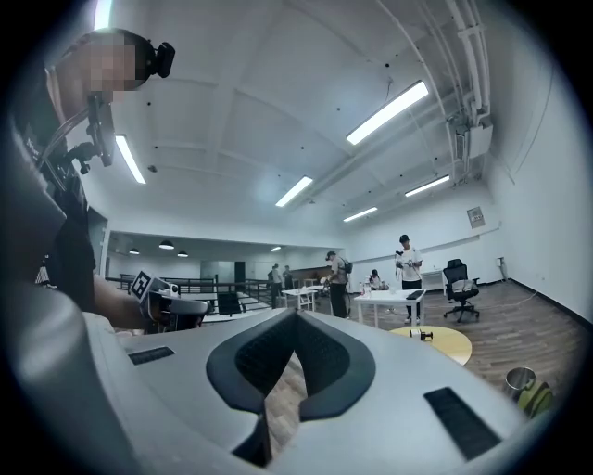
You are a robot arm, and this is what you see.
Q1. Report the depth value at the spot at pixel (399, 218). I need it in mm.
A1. About 4692 millimeters from the camera.

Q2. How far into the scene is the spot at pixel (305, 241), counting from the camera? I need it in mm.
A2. About 5521 millimeters from the camera.

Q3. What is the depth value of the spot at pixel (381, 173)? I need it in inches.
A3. The spot at pixel (381, 173) sits about 134.8 inches away.

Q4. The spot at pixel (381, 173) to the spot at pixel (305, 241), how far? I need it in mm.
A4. ~3542 millimeters

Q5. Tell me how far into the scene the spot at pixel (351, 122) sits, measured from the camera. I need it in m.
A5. Close to 2.221 meters.

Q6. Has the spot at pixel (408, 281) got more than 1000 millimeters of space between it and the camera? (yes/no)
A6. Yes

